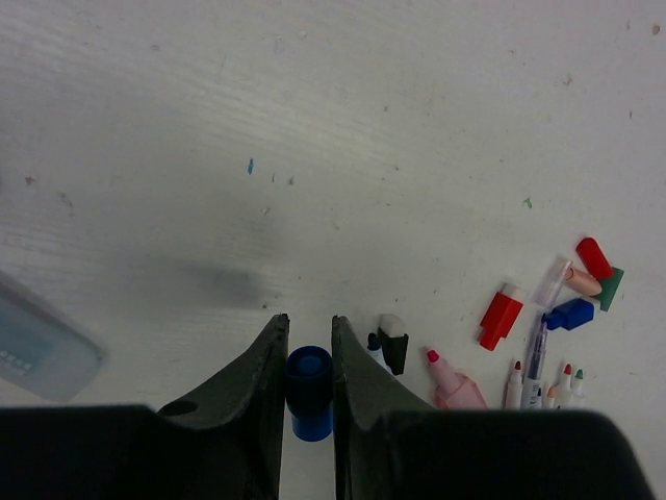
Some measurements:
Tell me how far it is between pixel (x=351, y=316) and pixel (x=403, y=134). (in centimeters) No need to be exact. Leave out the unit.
9
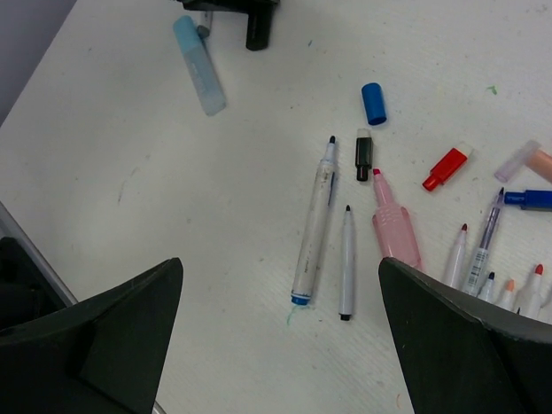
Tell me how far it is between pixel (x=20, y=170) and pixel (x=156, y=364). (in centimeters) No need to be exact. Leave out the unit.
46
